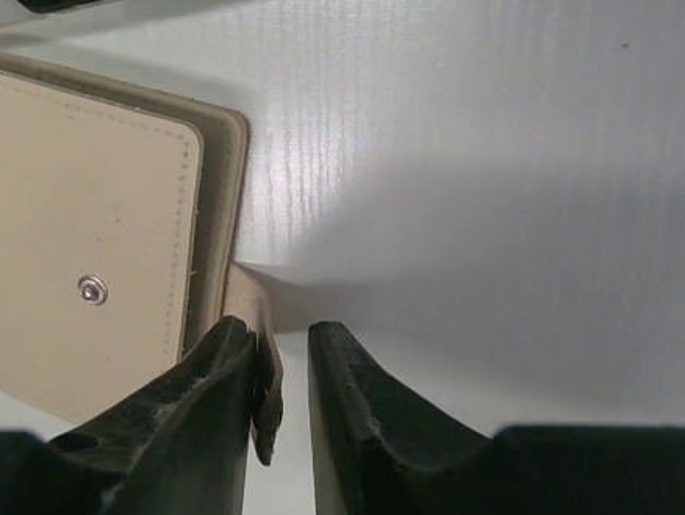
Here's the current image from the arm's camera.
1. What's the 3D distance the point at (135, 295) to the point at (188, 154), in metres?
0.043 m
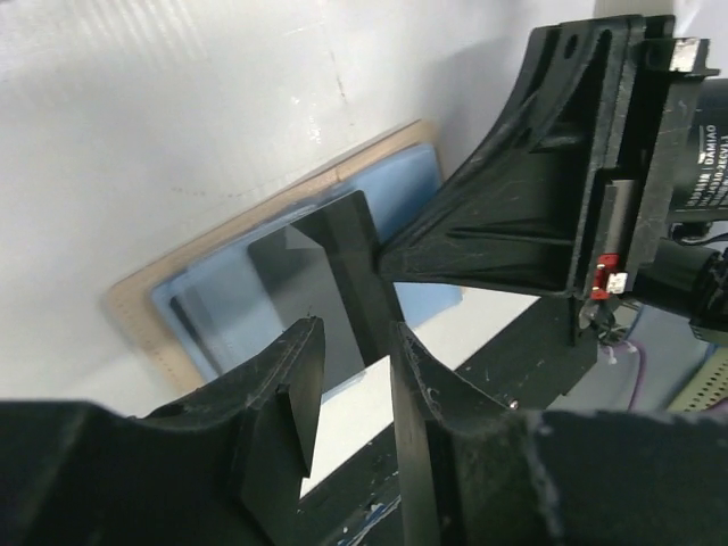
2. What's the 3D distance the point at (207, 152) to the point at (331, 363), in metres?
0.110 m
